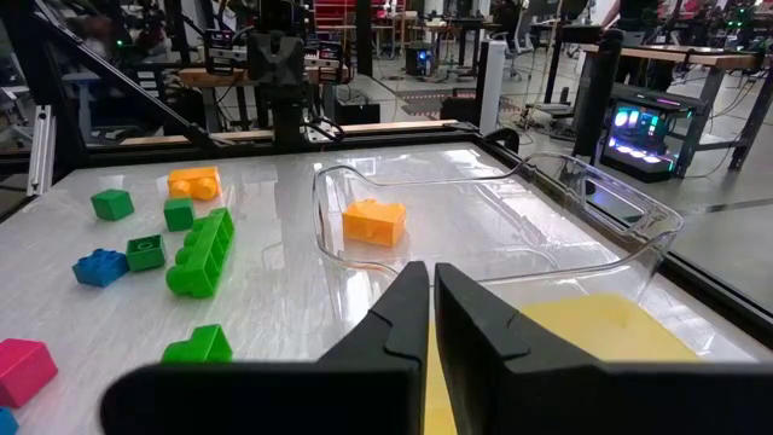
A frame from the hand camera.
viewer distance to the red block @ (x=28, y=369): 10.4 inches
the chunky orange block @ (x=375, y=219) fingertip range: 13.0 inches
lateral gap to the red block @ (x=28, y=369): 10.0 inches to the left
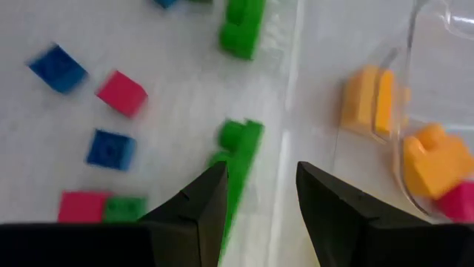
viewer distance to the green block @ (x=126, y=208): 8.2 inches
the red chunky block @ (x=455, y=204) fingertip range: 10.1 inches
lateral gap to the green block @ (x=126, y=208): 4.2 inches to the left
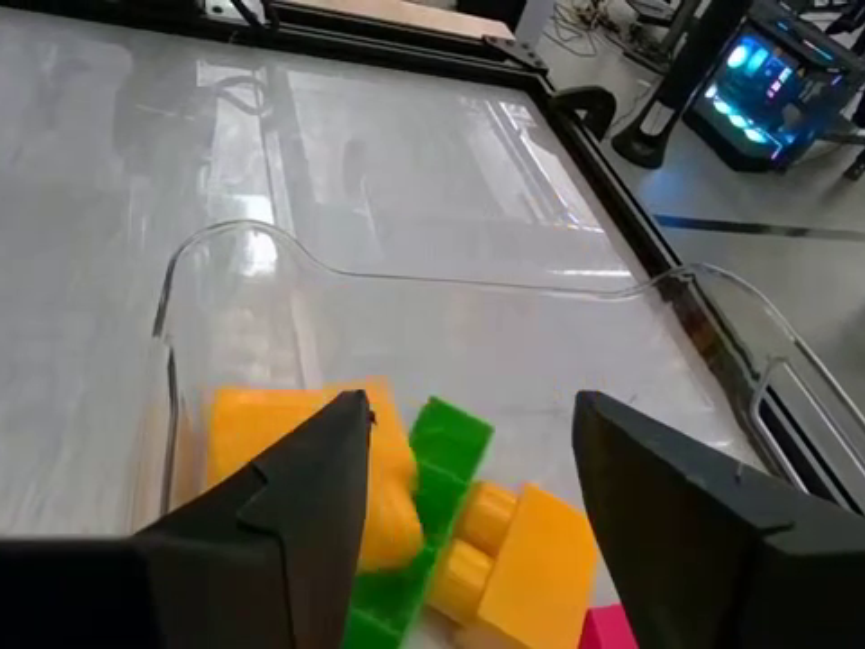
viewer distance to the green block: 9.8 inches
